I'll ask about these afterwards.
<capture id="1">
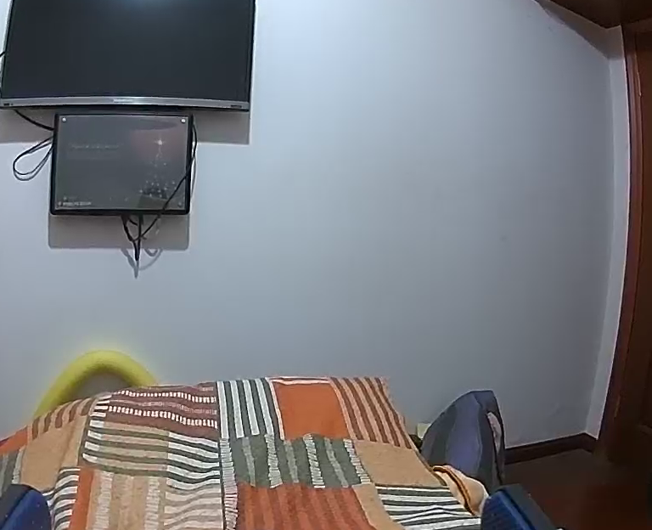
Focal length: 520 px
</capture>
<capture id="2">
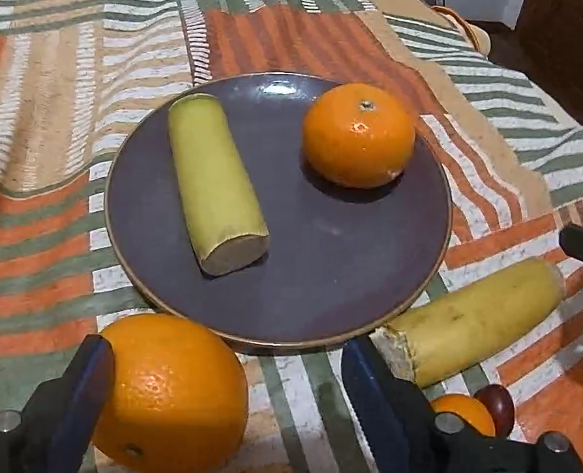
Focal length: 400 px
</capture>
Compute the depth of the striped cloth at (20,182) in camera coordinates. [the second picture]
0.7ft.
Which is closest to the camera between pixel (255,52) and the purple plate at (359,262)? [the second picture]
The purple plate at (359,262).
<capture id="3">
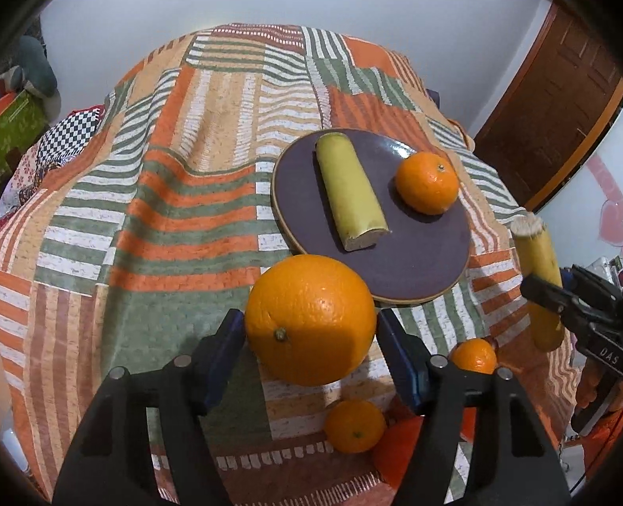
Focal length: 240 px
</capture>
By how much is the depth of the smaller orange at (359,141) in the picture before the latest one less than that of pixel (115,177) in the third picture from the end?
3.7ft.
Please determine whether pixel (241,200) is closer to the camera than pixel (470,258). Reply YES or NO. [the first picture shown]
YES.
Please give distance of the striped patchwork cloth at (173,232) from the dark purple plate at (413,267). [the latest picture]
0.6ft.
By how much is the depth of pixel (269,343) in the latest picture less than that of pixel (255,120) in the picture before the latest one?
0.5ft.
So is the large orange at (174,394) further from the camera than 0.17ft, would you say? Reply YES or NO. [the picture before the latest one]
YES.
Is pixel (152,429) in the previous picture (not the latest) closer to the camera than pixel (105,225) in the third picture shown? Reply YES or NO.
YES.
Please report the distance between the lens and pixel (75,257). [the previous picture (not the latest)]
0.6ft.
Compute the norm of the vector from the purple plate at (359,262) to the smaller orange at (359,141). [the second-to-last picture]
0.2ft.
